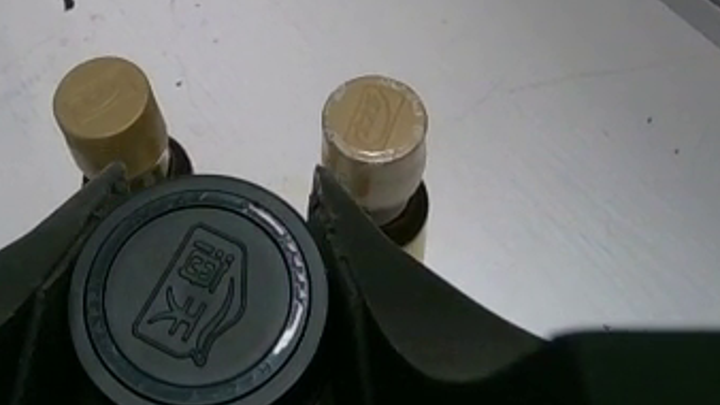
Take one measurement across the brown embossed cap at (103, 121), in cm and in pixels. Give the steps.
Real size ~ 2.7 cm
Endpoints: (65, 137), (156, 101)
Size in the image = sqrt((156 - 65)**2 + (137 - 101)**2) = 98 px
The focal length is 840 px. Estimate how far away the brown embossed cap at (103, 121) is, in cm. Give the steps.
Distance = focal length * real size / size in the image = 840 * 2.7 / 98 = 23.1 cm
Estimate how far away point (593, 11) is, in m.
0.420
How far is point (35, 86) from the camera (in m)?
0.426
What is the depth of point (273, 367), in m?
0.093
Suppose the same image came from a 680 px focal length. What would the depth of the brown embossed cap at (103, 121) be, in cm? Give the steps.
Distance = focal length * real size / size in the image = 680 * 2.7 / 98 = 18.7 cm
